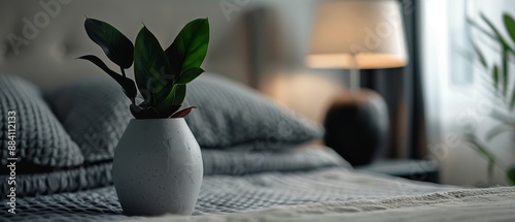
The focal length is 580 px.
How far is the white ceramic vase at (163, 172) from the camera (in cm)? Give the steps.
Endpoints: (157, 118), (157, 215)
True size ≈ 16.0 cm
Size in pixels = 215 - 118 = 97 px
Distance = focal length × true size / size in pixels = 580 × 16.0 / 97 = 95.7 cm
